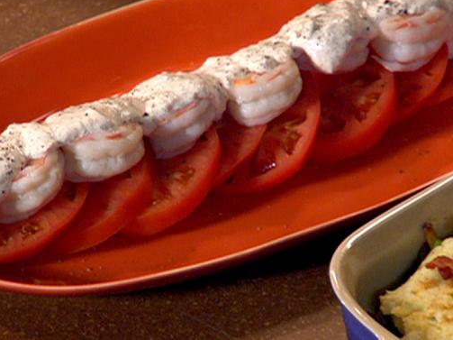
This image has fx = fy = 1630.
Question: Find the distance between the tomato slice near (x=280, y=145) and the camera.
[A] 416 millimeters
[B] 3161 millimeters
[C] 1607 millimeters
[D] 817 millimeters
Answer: D

